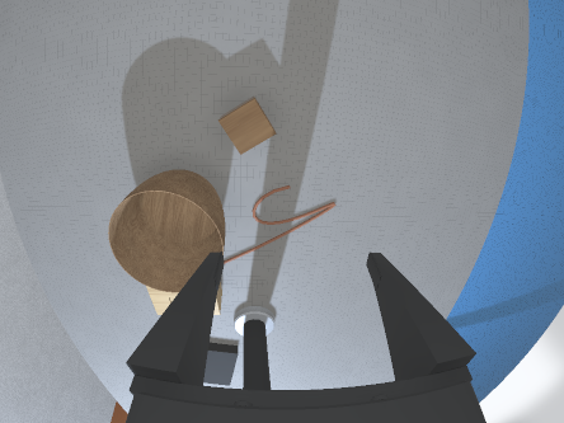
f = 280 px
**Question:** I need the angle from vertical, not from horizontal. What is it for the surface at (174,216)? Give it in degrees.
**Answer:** 90

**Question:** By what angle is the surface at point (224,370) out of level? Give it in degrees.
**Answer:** 0

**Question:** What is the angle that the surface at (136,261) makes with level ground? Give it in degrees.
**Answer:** 88

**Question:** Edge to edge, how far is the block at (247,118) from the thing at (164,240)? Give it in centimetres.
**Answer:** 7

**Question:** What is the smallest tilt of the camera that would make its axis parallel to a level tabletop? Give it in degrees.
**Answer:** 62

